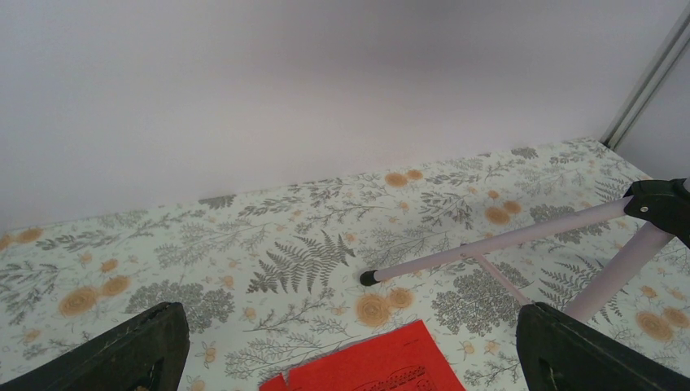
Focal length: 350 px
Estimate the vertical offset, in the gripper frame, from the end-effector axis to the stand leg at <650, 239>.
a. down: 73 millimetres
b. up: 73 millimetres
a
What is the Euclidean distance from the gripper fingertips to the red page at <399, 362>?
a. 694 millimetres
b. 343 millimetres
b
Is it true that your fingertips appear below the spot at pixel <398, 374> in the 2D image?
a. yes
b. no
b
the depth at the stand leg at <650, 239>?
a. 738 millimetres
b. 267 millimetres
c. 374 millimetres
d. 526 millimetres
b
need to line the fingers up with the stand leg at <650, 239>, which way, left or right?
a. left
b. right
b
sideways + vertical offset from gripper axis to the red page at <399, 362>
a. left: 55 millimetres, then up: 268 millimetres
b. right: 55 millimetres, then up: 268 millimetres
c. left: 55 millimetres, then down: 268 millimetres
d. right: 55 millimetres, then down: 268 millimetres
d
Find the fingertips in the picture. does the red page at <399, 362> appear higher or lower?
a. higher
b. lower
b
